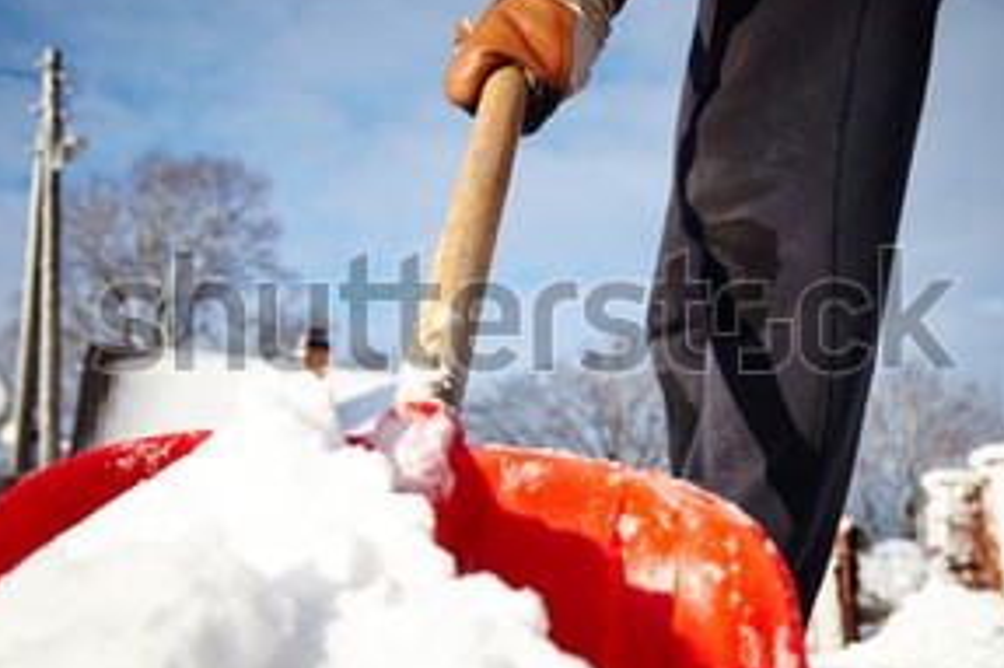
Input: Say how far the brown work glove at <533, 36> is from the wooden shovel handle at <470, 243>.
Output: My estimate is 7.2 inches.
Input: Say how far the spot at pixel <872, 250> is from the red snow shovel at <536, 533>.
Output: My estimate is 15.0 inches.
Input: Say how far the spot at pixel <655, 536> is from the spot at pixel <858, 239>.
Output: My estimate is 13.7 inches.
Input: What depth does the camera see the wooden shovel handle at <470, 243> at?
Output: It's 29.1 inches away.
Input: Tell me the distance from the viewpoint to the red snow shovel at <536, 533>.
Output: I'd say 26.8 inches.
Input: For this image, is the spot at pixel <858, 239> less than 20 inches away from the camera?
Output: No.
